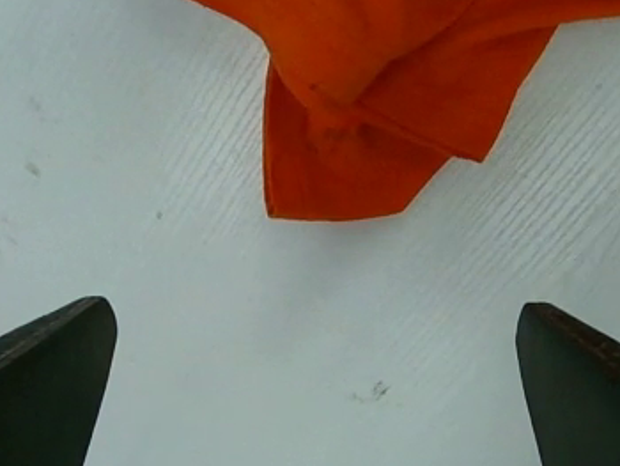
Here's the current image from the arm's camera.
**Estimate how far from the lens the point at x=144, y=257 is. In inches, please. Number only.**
12.8

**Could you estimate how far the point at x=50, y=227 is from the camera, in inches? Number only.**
13.0

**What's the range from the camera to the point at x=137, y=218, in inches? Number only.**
12.6

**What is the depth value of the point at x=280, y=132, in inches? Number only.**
11.2

